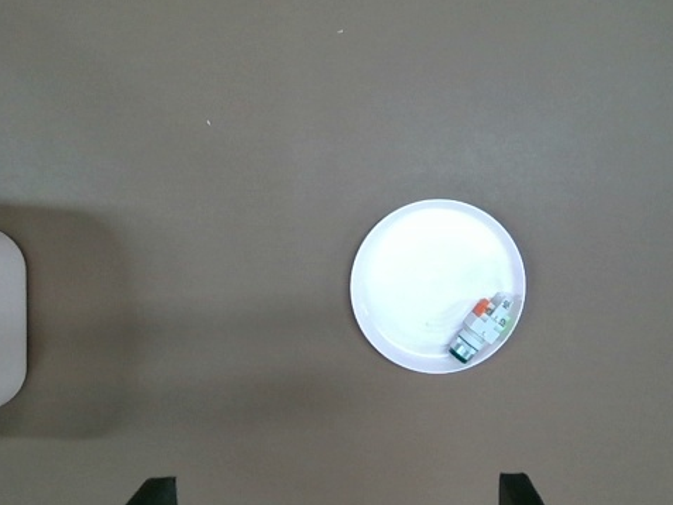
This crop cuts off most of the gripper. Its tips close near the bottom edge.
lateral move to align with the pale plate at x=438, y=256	right: 3.3 in
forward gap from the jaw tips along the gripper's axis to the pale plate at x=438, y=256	16.9 in
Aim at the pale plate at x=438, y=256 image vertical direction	up
